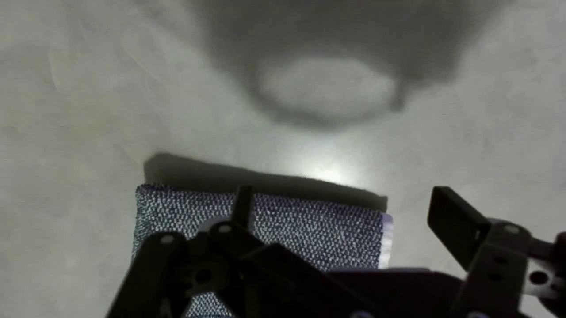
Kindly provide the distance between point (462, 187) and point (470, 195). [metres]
~0.010 metres
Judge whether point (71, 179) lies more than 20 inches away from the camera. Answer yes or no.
no
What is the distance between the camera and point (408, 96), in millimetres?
~228 millimetres
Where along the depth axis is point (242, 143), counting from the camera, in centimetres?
~25.2 centimetres
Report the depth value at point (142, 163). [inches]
~10.5 inches
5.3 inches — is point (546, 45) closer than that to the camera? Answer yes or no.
no
